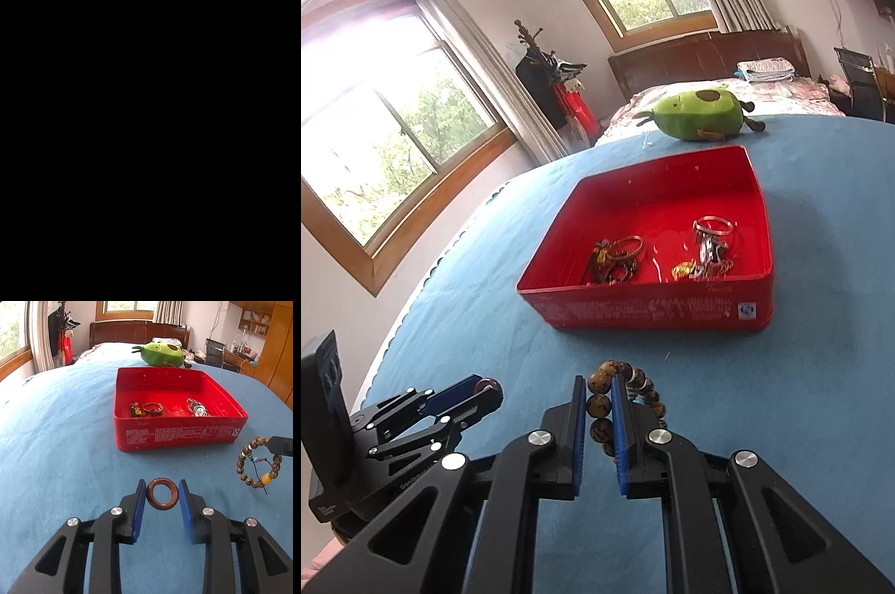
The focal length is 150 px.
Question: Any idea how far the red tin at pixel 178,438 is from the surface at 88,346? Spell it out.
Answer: two hundred seventy-eight centimetres

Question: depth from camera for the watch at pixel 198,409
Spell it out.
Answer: thirty-one centimetres

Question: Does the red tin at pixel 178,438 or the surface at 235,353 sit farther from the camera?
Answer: the surface at 235,353

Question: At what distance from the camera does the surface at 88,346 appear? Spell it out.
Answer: two hundred two centimetres

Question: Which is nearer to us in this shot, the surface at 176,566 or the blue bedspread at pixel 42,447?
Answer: the surface at 176,566

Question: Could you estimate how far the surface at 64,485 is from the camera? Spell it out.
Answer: nineteen centimetres

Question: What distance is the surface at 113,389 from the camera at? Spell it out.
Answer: thirty-eight centimetres

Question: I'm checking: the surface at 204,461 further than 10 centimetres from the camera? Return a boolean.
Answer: true

